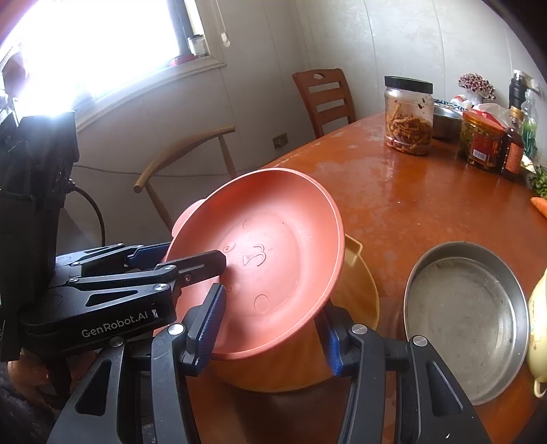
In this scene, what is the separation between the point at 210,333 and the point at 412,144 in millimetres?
399

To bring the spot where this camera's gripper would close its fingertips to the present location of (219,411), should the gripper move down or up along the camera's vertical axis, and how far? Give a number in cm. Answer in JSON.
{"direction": "down", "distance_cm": 8.8}

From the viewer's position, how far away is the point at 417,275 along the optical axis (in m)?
0.135

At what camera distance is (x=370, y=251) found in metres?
0.179

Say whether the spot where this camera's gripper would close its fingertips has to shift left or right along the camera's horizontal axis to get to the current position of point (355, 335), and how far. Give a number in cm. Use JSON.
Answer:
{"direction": "right", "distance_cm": 3.3}

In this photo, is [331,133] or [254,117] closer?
[331,133]

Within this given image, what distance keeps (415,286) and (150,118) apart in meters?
0.960

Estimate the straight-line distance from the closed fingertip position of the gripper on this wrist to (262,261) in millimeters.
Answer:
24

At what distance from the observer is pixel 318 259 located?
118 millimetres

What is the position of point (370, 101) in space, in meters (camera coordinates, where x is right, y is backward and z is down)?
(0.601, -0.974, -0.786)

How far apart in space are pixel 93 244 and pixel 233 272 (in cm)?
92.5

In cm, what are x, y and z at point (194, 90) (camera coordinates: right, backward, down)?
(-33.5, -73.7, -63.6)

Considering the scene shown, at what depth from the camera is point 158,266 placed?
11.3cm

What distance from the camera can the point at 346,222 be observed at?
21.3 cm

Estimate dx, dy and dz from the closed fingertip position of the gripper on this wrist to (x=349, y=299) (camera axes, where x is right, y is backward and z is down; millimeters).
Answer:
(56, -10, 11)

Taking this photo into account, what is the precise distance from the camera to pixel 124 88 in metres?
0.530

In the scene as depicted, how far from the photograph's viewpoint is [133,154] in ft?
2.265

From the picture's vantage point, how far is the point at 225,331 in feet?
0.386

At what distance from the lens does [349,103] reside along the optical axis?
41.10 inches

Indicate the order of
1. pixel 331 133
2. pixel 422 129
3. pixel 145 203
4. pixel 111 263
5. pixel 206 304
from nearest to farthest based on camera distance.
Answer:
pixel 206 304
pixel 111 263
pixel 422 129
pixel 331 133
pixel 145 203

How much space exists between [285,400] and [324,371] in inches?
1.57

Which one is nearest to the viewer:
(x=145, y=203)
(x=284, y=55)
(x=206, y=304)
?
(x=206, y=304)

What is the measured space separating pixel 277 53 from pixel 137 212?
1.139 meters

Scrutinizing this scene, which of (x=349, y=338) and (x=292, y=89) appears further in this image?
(x=292, y=89)

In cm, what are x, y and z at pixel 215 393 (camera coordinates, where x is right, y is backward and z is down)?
(-3.9, -11.6, 11.5)

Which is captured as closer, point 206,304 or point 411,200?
point 206,304

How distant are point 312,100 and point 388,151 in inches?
30.23
